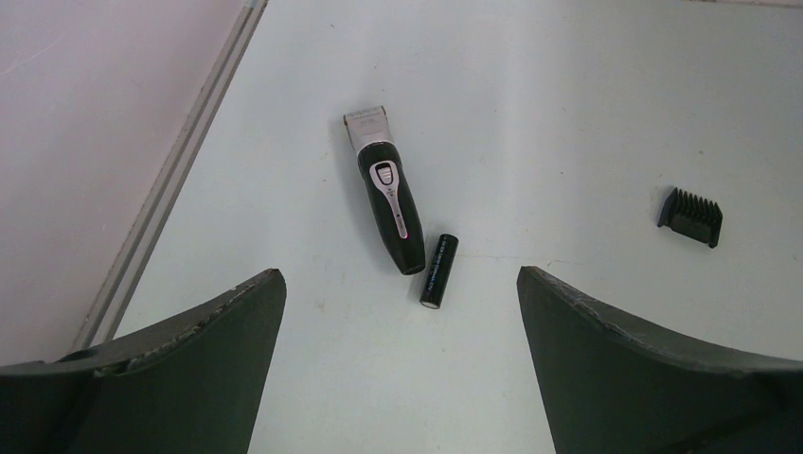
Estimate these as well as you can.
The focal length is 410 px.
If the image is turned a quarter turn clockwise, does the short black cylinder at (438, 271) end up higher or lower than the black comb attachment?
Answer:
higher
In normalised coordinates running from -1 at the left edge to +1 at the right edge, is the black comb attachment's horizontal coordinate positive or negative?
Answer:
positive
